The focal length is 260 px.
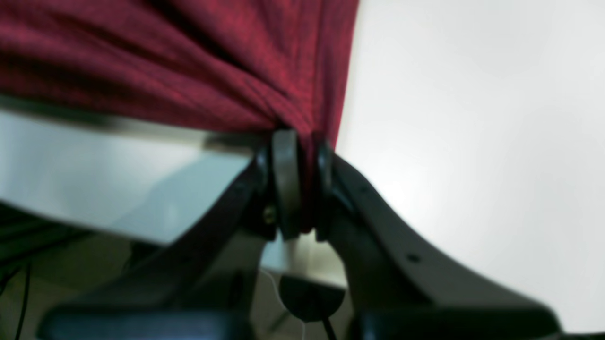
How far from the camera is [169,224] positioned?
4.65 inches

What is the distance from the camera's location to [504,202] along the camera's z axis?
13.7 centimetres

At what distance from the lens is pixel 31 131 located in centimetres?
11.0

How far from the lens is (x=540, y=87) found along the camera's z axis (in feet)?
0.462

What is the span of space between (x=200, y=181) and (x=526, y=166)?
0.170 meters

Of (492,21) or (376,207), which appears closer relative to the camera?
(376,207)

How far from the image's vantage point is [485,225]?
0.445 ft

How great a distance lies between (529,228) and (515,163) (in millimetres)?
37

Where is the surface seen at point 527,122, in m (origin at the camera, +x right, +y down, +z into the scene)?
(0.122, -0.026, 0.140)

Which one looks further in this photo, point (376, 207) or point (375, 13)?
point (375, 13)

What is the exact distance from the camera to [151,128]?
0.118 meters

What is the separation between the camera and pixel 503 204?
13.7 cm

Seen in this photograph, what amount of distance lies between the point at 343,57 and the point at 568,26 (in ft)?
0.465

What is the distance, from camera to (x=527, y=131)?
0.458ft

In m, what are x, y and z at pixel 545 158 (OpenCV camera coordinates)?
(0.134, -0.007, 0.141)

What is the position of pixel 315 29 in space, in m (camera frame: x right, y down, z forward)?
(0.005, -0.060, 0.111)

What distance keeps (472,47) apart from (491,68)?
15 millimetres

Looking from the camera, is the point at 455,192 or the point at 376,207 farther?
the point at 455,192

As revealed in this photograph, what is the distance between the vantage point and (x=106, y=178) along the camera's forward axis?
0.115 m

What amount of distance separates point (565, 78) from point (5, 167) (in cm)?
28.0

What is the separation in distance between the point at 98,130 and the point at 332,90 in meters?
0.105
